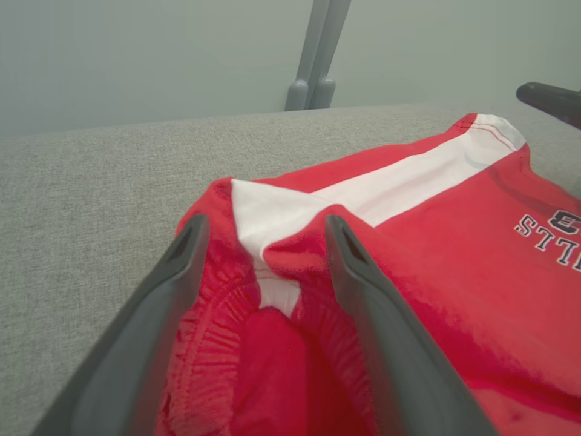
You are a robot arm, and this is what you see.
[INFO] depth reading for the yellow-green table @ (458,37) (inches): not in view
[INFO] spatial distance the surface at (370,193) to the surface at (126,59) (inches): 17
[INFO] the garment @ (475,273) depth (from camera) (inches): 7
